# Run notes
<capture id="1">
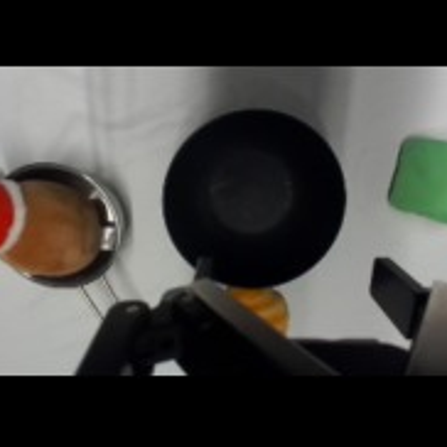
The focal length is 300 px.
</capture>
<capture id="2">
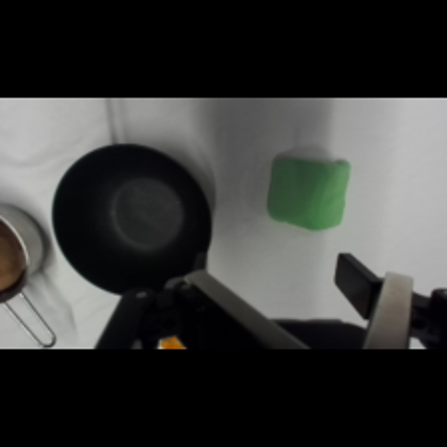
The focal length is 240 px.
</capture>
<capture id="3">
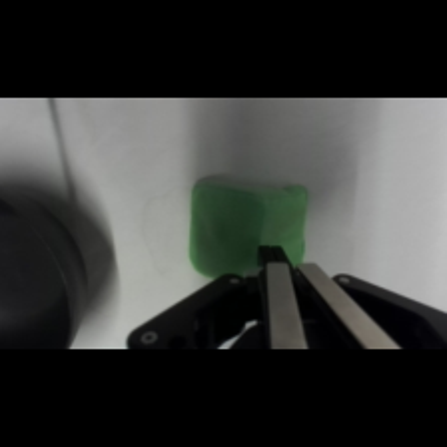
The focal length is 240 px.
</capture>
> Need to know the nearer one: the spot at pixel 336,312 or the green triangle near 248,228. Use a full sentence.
Between the green triangle near 248,228 and the spot at pixel 336,312, the nearer to the camera turns out to be the spot at pixel 336,312.
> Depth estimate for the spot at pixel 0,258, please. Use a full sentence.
In this image, the depth of the spot at pixel 0,258 is roughly 210 mm.
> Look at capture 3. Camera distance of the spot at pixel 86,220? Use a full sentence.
The spot at pixel 86,220 lies at roughly 207 mm from the camera.
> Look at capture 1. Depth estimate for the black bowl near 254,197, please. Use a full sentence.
The black bowl near 254,197 sits 340 mm from the camera.
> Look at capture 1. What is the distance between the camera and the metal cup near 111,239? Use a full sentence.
The metal cup near 111,239 lies at roughly 333 mm from the camera.
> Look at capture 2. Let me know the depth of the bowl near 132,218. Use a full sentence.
The range from the camera to the bowl near 132,218 is 321 mm.
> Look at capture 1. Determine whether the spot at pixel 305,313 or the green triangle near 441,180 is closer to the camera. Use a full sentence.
Comparing the spot at pixel 305,313 with the green triangle near 441,180, the nearer to the camera is the green triangle near 441,180.
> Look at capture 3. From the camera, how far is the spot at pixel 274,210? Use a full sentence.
The z-distance from the camera to the spot at pixel 274,210 is 175 mm.
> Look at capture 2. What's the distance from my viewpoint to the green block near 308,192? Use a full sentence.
The distance from the camera to the green block near 308,192 is 280 mm.
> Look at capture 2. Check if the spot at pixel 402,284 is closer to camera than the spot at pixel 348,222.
Yes.
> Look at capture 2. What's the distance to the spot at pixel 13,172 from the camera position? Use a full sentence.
Measured from the camera, the spot at pixel 13,172 is 308 mm away.
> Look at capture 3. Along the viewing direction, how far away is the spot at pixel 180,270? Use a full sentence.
The spot at pixel 180,270 has a depth from the camera of 217 mm.
